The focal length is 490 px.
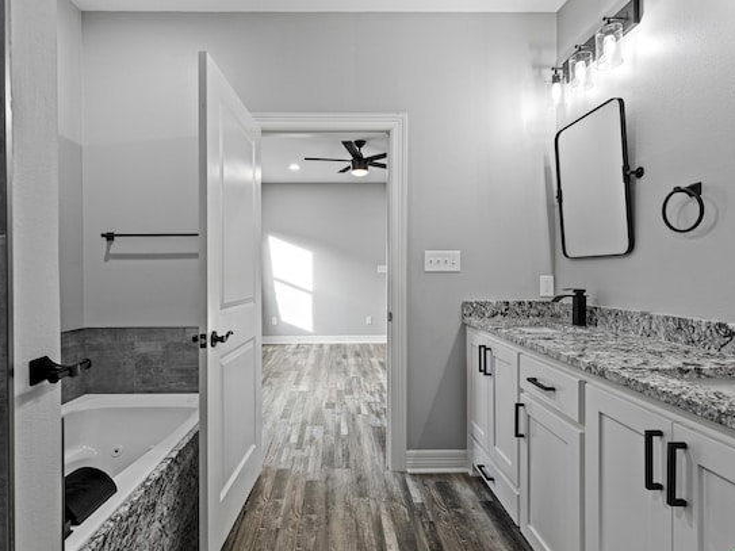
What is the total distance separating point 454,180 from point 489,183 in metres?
0.20

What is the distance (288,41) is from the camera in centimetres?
276

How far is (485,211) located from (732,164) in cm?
130

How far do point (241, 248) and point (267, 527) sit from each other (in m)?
1.26

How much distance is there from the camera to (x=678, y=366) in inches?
55.0

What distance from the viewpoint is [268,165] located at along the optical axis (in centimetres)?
647

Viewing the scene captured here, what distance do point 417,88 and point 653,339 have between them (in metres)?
1.76

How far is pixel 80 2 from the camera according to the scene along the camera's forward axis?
2582 mm

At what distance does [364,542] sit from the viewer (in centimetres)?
205

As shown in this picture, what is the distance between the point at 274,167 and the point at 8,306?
19.3 feet

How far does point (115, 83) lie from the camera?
8.71 ft

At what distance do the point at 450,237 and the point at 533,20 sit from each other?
1316 millimetres

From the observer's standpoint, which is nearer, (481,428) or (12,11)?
(12,11)

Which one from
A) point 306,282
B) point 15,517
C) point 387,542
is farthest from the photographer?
point 306,282

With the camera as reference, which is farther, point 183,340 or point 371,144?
point 371,144

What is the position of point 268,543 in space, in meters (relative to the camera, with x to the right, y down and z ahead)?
(-0.41, 1.12, 2.03)

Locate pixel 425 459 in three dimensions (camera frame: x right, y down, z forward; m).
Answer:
(0.33, 1.04, 2.79)

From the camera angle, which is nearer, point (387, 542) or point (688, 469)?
point (688, 469)

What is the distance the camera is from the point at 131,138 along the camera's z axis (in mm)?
2650

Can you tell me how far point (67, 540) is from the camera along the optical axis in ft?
3.98

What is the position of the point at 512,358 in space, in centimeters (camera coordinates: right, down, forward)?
(61, 35, 211)

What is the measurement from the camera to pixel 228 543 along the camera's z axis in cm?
201

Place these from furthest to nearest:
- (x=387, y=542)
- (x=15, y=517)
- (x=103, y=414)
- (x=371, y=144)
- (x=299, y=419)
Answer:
(x=371, y=144), (x=299, y=419), (x=103, y=414), (x=387, y=542), (x=15, y=517)
